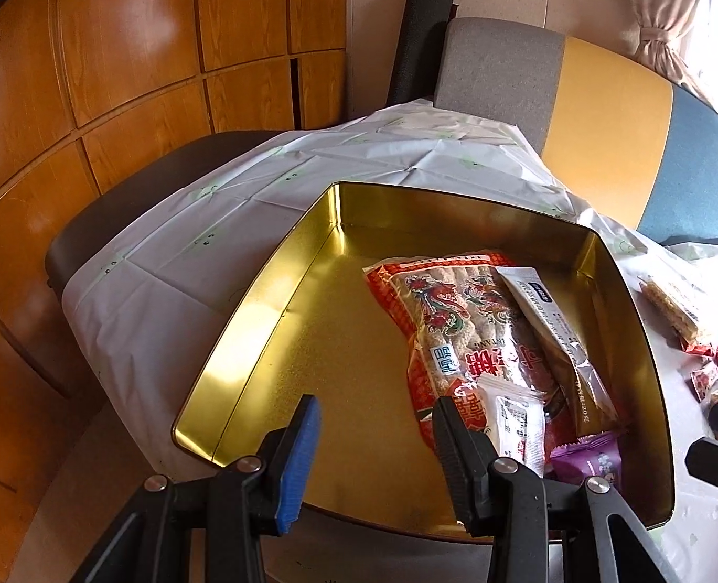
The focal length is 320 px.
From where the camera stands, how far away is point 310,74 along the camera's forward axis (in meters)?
1.024

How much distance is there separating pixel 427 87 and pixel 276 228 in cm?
92.6

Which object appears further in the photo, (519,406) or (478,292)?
(478,292)

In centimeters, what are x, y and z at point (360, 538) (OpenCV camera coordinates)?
(-0.1, 13.5, 14.0)

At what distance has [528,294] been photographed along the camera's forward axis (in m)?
0.234

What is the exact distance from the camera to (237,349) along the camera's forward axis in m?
0.194

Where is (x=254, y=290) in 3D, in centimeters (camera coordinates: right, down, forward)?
(-6.9, -0.1, 20.7)

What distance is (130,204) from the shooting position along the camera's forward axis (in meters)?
0.458

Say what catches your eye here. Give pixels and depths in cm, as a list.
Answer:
- small white packet [517,419]: 15.6 cm
- silver sachet [551,330]: 20.2 cm
- big red bag [462,319]: 21.7 cm
- purple packet [590,463]: 12.3 cm
- gold tin [325,351]: 22.8 cm

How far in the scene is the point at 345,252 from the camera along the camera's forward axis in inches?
12.22

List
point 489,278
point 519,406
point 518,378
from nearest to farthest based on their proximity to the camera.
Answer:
1. point 519,406
2. point 518,378
3. point 489,278

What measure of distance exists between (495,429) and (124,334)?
0.311 meters

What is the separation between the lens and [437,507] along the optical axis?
0.147m

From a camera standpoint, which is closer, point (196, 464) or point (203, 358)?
point (196, 464)

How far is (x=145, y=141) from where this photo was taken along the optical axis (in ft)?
1.989

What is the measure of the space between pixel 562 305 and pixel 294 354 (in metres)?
0.236

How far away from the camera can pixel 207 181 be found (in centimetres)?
46.5

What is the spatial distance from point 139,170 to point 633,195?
53.54 inches
